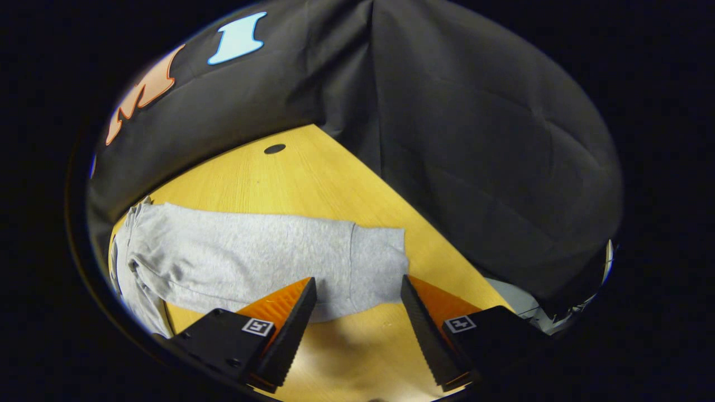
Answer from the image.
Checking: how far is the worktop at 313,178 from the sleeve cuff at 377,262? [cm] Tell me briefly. About 19.0 centimetres, straight-line.
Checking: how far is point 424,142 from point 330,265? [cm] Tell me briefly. About 56.2 centimetres, straight-line.
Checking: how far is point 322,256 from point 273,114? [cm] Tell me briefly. About 47.6 centimetres, straight-line.
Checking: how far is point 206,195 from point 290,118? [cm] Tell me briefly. About 34.6 centimetres, straight-line.
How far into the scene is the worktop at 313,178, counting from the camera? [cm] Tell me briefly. Depth: 28.7 centimetres.
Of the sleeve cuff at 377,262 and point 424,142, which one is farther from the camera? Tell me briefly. Farther: point 424,142
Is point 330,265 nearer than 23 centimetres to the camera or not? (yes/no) yes
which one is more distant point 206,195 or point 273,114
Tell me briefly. Point 273,114, I'd say.
